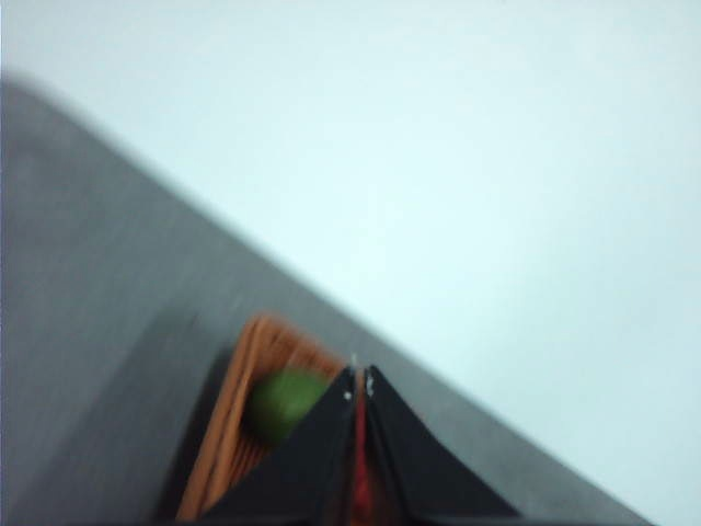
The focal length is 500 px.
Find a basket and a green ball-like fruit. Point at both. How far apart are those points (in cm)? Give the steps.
Basket: pixel (237, 406), depth ~ 28.3 cm
Green ball-like fruit: pixel (283, 401), depth ~ 35.1 cm
Offset in the image plane ~ 2.2 cm
Depth offset = 35.1 - 28.3 = 6.8 cm
Distance = sqrt(offset in the image plane**2 + depth offset**2) = sqrt(2.2**2 + 6.8**2) = 7.1 cm
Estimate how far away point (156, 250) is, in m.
0.50
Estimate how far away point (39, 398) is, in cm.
28.0
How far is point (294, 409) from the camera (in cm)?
35.4
